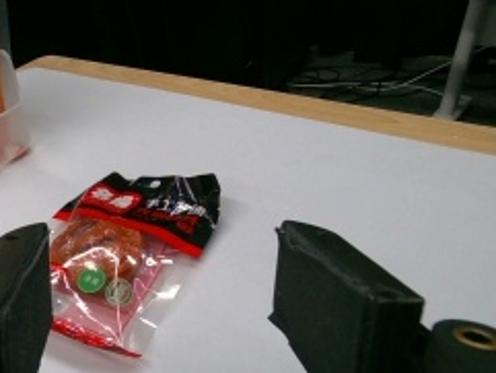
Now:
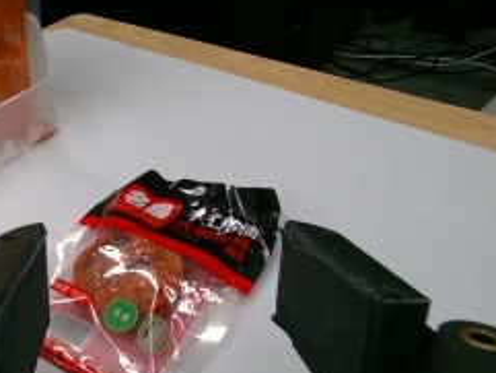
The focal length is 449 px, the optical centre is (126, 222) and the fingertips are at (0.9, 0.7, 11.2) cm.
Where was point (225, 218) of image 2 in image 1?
[176, 202]
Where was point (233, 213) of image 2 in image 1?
[183, 197]
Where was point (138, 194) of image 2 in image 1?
[103, 191]
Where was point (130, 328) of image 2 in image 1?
[99, 289]
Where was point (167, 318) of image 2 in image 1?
[131, 280]
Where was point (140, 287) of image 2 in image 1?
[106, 258]
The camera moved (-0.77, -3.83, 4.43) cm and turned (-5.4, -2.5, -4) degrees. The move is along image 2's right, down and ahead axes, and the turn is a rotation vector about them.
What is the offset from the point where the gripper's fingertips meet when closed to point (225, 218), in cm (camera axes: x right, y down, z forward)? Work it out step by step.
Match in image 1: (176, 202)
Lens distortion: small
Corrected for the turn = (176, 202) rotated by (5.4, 2.5, 4) degrees = (199, 163)
Shift in y = 163 - 218 = -55 px
Pixels from centre = 163 - 222 = -59 px
Depth = (focal length × move down - pixels from centre × move ahead) / shift = (449 × (-3.83) - (-59) × 4.43) / (-55) = (-1719.67 - (-261.37)) / (-55) = -1458.3 / (-55) = 26.5 cm
Right of the camera = (x - centre x) × depth / focal length = (225 - 126) × 26.5 / 449 = 5.8 cm
Down from the camera = (y - centre y) × depth / focal length = (218 - 222) × 26.5 / 449 = -0.2 cm
Offset = (right, down, depth) - fingertips = (5.8, -0.2, 26.5) - (0.9, 0.7, 11.2) = (4.9, -0.9, 15.3) cm
Between the fingers? no
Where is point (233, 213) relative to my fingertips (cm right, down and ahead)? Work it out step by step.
Match in image 1: (183, 197)
Lens distortion: small
Corrected for the turn = (183, 197) rotated by (5.4, 2.5, 4) degrees = (207, 159)
Shift in y = 159 - 213 = -54 px
Pixels from centre = 159 - 222 = -63 px
Depth = (focal length × move down - pixels from centre × move ahead) / shift = (449 × (-3.83) - (-63) × 4.43) / (-54) = (-1719.67 - (-279.09)) / (-54) = -1440.58 / (-54) = 26.7 cm
Right of the camera = (x - centre x) × depth / focal length = (233 - 126) × 26.7 / 449 = 6.4 cm
Down from the camera = (y - centre y) × depth / focal length = (213 - 222) × 26.7 / 449 = -0.5 cm
Offset = (right, down, depth) - fingertips = (6.4, -0.5, 26.7) - (0.9, 0.7, 11.2) = (5.5, -1.2, 15.5) cm
Between the fingers? no
